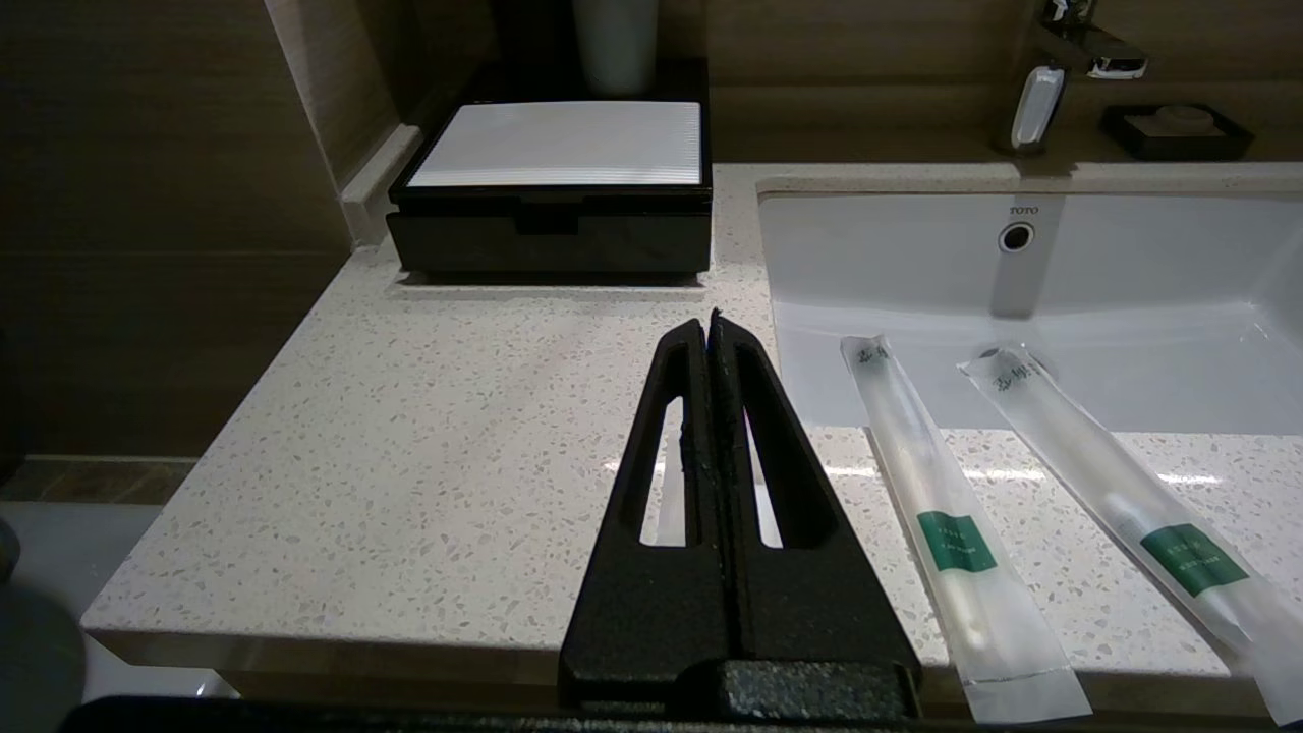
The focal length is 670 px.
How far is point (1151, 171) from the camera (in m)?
0.571
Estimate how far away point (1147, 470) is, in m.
0.312
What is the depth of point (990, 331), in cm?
63.4
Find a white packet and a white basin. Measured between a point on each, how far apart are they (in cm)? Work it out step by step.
White packet: pixel (1174, 543), depth ≈ 28.0 cm
White basin: pixel (1151, 286), depth ≈ 61.5 cm
Offset across the image ≈ 28.9 cm
Depth offset = 61.5 − 28.0 = 33.5 cm
Straight-line distance = √(offset across the image² + depth offset²) = √(28.9² + 33.5²) = 44.2 cm
